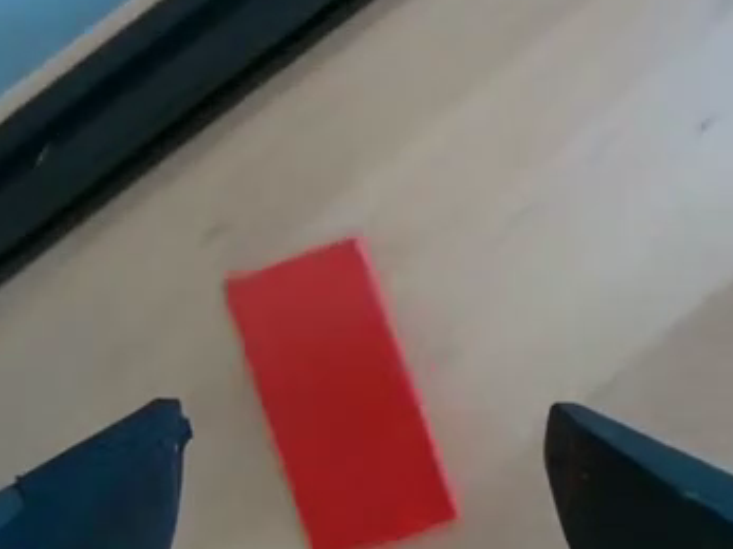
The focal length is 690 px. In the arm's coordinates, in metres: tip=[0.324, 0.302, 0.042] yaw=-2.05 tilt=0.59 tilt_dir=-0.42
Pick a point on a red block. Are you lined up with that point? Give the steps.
Red block: pixel (322, 347)
Going straight down, the gripper lands at: (358, 448)
Error right in the image ≈ -0.007 m
Error up in the image ≈ 0.020 m
Image right, in the arm's axes = (cos(yaw), sin(yaw)) = (cos(-2.05), sin(-2.05)) = (-0.461, -0.887)
Image up, in the arm's axes = (-sin(yaw), cos(yaw)) = (0.887, -0.461)
Move = error right × image right + error up × image up = -0.007 × (-0.461, -0.887) + 0.020 × (0.887, -0.461) = (0.021, -0.003) m
New position = tip + move = (0.324, 0.302) + (0.021, -0.003) = (0.345, 0.299) m
Distance to move = √(0.021² + (-0.003)²) = 0.021 m
Lined up (within 0.02 m)? 0.021 ≥ 0.02, so no
